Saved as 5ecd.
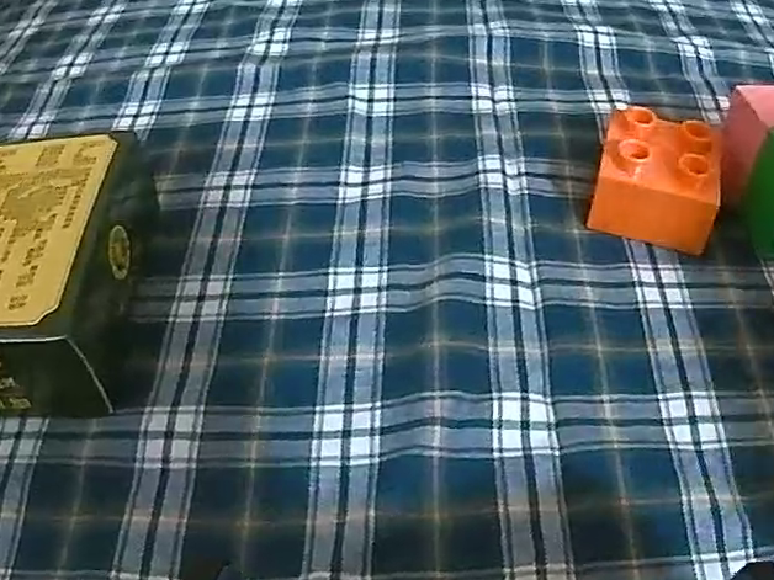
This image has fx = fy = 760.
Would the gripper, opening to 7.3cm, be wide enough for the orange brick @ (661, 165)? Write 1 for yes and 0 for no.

1

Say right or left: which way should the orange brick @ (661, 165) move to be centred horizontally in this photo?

left

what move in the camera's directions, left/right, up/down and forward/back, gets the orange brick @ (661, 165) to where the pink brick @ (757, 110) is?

right 2.8cm, up 1.8cm and forward 0.1cm

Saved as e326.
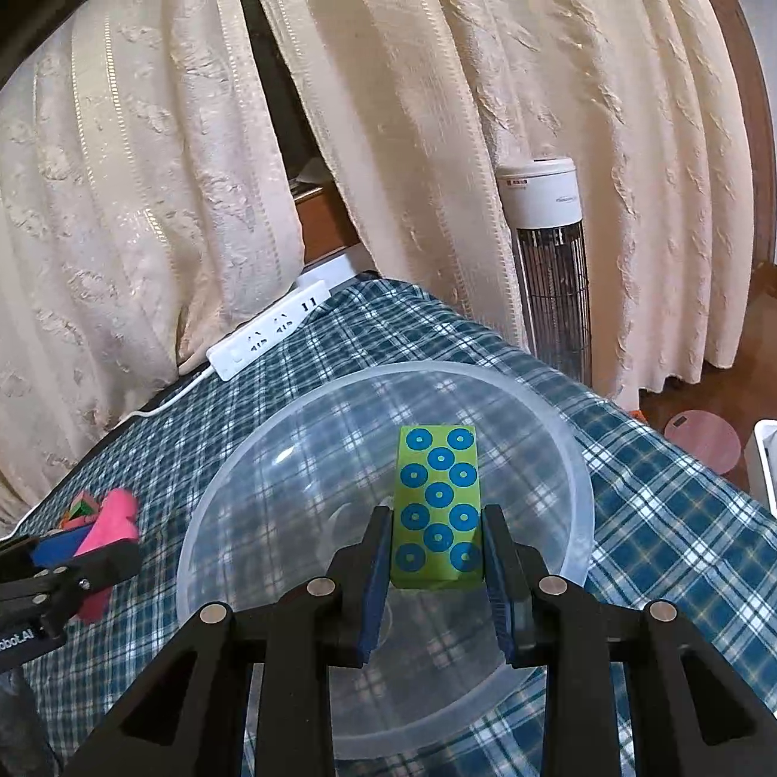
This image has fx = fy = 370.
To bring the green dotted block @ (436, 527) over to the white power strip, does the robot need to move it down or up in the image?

up

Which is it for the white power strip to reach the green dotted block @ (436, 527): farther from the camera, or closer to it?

closer

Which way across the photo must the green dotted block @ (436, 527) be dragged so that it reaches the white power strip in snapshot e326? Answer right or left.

left

